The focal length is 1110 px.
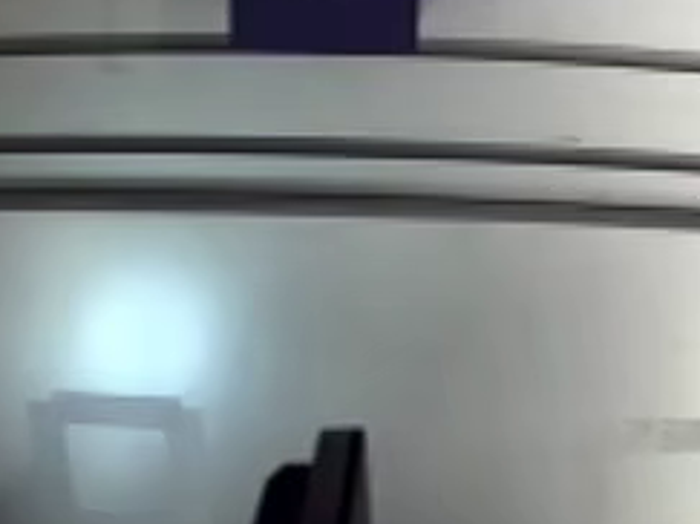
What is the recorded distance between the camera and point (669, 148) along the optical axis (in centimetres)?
51.3

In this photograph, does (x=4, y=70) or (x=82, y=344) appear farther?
(x=82, y=344)

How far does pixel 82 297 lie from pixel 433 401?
7.40 inches

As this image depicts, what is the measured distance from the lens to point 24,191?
1.788 ft

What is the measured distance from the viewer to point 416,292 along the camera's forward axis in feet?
1.780

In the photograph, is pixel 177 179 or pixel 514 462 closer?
pixel 177 179

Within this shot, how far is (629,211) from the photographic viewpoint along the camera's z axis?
52.7 cm

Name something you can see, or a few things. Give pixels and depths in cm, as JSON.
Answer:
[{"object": "table", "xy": [525, 346], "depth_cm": 55.1}]

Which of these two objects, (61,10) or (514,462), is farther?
(514,462)

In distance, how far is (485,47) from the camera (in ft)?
1.662

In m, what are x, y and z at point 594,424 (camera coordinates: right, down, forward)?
(0.128, 0.085, 0.566)

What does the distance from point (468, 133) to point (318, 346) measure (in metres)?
0.132

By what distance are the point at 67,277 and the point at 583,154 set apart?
263 mm

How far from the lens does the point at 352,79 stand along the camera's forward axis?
0.512 metres

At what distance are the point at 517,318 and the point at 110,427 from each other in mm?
225

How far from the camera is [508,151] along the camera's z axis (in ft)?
1.724

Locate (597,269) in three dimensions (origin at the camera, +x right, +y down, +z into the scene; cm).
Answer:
(12.0, 0.3, 53.1)

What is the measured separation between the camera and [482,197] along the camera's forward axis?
0.532m
